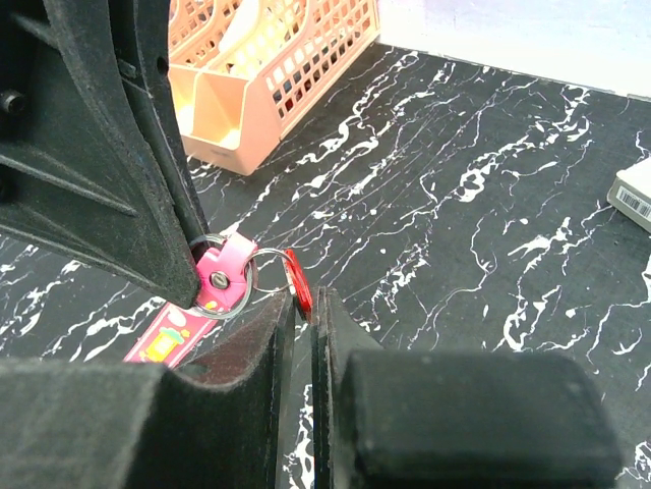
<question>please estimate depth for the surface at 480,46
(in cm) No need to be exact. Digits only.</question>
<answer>50</answer>
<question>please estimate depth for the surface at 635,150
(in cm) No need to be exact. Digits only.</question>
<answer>37</answer>
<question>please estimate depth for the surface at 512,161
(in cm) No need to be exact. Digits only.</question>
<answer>39</answer>
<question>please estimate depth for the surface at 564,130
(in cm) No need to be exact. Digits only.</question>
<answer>40</answer>
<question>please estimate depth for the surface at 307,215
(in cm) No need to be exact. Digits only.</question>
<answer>42</answer>
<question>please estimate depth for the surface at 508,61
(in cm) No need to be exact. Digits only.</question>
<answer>49</answer>
